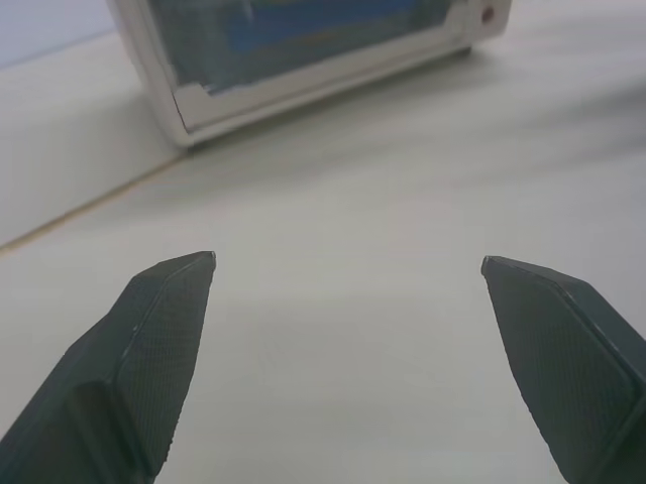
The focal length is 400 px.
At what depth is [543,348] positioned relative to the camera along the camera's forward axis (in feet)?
0.25

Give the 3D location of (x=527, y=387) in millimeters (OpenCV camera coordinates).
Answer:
(42, 30, 81)

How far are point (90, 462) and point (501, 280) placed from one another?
8.8cm

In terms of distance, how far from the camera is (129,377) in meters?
0.06

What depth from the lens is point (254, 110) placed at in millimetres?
287

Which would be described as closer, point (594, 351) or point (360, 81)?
point (594, 351)

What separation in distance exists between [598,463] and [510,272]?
0.04 metres

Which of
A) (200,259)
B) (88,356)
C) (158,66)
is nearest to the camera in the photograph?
(88,356)

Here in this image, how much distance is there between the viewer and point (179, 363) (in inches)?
3.03

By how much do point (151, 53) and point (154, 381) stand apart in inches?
9.30

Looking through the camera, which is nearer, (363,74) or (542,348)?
(542,348)

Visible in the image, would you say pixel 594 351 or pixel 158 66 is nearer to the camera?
pixel 594 351

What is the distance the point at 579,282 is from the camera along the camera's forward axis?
74mm

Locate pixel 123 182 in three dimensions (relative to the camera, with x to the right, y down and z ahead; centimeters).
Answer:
(-14.2, -4.4, 28.2)

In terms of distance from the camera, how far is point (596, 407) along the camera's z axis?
0.06 m

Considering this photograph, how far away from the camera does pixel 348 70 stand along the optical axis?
300 millimetres

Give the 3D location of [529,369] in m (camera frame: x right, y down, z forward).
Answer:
(0.042, 0.026, 0.080)

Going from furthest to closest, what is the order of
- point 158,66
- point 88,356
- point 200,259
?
point 158,66 → point 200,259 → point 88,356

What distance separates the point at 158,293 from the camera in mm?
71

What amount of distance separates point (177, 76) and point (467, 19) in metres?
0.23

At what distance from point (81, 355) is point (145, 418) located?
0.048ft

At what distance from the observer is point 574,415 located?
6.7 centimetres

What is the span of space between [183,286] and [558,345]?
73 mm
